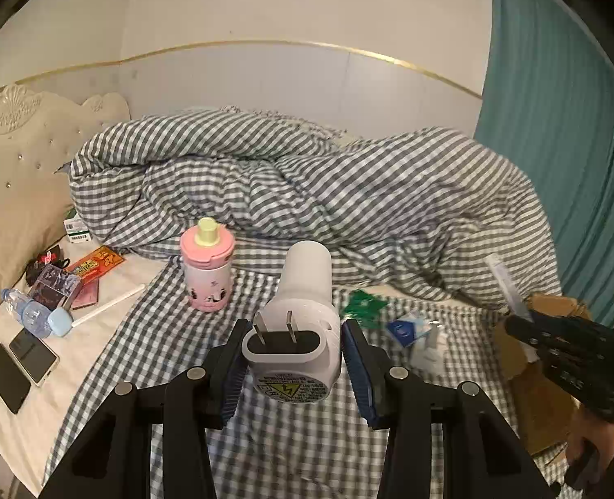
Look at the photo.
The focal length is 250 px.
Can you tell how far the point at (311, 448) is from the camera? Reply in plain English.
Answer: It's roughly 24.2 cm from the lens.
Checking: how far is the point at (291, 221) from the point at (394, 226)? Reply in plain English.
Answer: Approximately 18.4 cm.
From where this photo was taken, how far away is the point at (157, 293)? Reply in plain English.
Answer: The point at (157, 293) sits about 39.1 cm away.
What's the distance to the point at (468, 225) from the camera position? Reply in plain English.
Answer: About 41.7 cm.
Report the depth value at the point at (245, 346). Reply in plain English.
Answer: Somewhere near 9.3 cm.
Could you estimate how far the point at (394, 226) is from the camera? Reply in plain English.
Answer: Close to 43.4 cm.
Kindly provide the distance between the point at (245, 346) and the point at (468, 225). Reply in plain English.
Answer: Somewhere around 47.6 cm.
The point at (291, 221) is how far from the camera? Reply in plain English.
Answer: About 42.1 cm.
